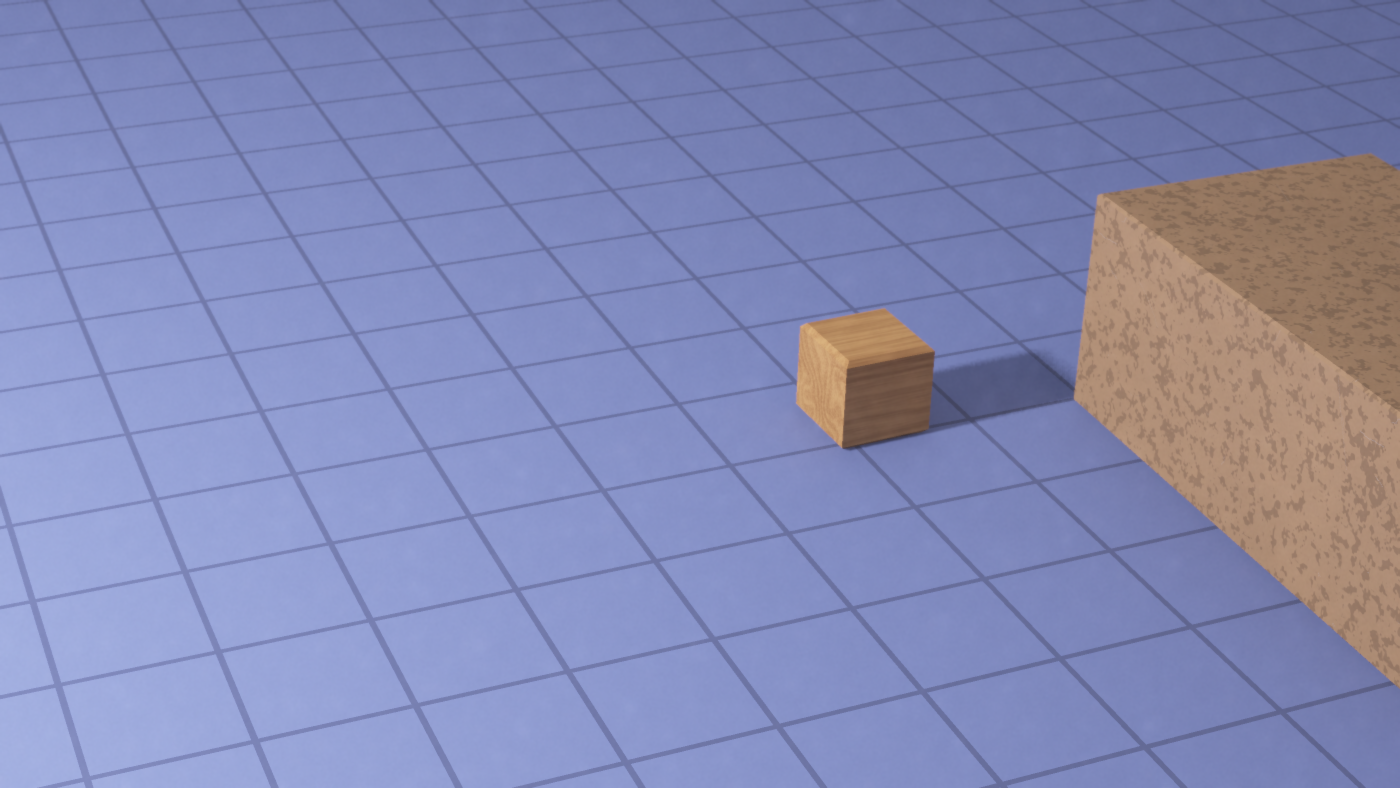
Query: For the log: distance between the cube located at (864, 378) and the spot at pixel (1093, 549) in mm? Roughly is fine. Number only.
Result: 79
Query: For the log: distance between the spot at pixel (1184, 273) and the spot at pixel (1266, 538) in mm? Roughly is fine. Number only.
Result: 72
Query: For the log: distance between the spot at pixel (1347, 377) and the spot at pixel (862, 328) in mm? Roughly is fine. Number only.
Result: 147
